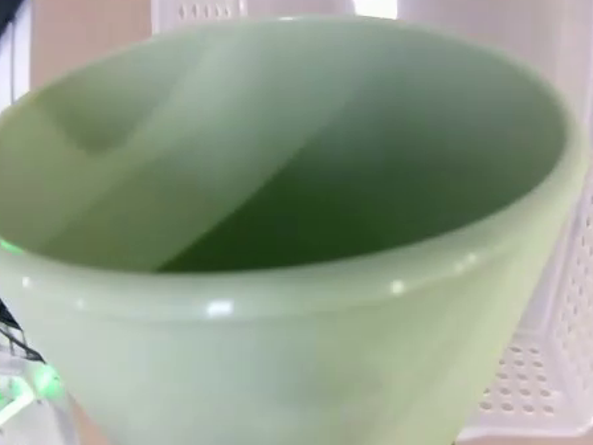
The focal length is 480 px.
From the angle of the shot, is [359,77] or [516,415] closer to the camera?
[359,77]

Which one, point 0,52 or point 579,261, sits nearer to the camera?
point 579,261

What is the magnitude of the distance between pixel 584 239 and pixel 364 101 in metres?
0.190

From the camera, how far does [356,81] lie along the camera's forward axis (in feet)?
0.327

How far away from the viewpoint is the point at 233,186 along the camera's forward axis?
0.373 feet

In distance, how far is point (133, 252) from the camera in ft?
0.334

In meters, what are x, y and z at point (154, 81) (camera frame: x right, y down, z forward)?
(-0.030, -0.030, 0.096)

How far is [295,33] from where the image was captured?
9.8 cm

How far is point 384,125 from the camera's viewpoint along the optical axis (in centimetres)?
10.1

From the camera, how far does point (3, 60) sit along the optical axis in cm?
44.9

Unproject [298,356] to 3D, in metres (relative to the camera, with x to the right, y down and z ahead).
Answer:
(0.000, 0.013, 0.044)

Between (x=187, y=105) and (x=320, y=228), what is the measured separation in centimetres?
4.4

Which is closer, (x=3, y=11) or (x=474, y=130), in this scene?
(x=474, y=130)

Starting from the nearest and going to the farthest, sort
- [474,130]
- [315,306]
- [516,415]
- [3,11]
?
[315,306], [474,130], [516,415], [3,11]

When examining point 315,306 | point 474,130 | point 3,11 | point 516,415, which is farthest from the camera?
point 3,11

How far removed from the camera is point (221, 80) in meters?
0.102

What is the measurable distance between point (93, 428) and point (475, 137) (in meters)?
0.400

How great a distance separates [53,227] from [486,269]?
7.3cm

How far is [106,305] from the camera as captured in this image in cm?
4.1

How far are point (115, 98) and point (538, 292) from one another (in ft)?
0.833

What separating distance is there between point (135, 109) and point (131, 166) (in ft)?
0.040

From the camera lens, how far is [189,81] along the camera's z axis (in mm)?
100

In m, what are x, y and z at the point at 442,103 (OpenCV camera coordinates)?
(0.029, -0.024, 0.090)
